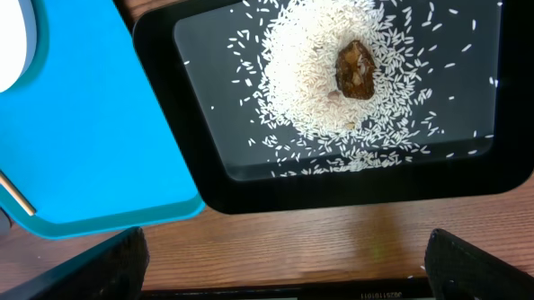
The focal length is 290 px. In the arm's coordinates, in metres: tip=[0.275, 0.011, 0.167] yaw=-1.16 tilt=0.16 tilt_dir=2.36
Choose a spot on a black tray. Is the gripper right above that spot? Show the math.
Black tray: at (488, 173)
Where the gripper would land: (317, 84)
Error right in the image ~ 0.148 m
Error up in the image ~ -0.064 m
Image right, in the arm's axes = (cos(yaw), sin(yaw)) = (cos(-1.16), sin(-1.16)) = (0.399, -0.917)
Image up, in the arm's axes = (-sin(yaw), cos(yaw)) = (0.917, 0.399)
Move = error right * image right + error up * image up = 0.148 * (0.399, -0.917) + (-0.064) * (0.917, 0.399) = (0.000, -0.161) m
New position = tip + move = (0.275, 0.011) + (0.000, -0.161) = (0.275, -0.150) m
Length of the move = sqrt(0.000**2 + (-0.161)**2) = 0.161 m
Lined up (within 0.02 m)? 0.161 >= 0.02, so no
